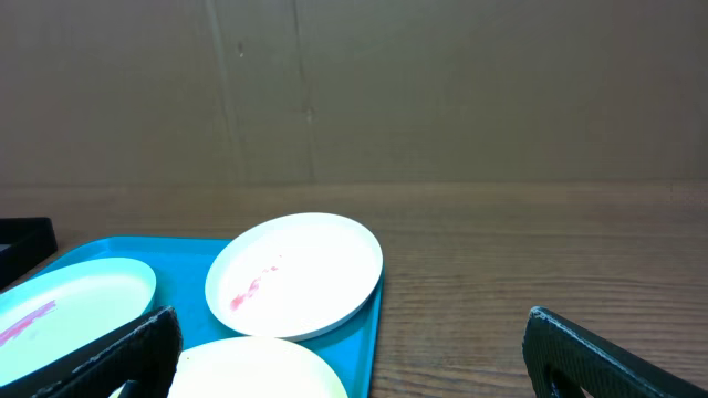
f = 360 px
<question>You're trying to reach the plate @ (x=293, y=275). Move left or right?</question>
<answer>left</answer>
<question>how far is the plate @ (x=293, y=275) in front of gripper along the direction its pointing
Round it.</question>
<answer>approx. 10in</answer>
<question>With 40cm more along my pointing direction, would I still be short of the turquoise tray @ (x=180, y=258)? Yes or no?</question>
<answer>no</answer>
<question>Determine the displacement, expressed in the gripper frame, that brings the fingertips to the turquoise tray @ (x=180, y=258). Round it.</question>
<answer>9in to the left, 8in down, 12in forward</answer>
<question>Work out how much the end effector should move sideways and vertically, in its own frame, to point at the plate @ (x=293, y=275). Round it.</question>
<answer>3in to the left, 7in down</answer>
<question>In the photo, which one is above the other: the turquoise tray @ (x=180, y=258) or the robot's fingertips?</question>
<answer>the turquoise tray @ (x=180, y=258)</answer>
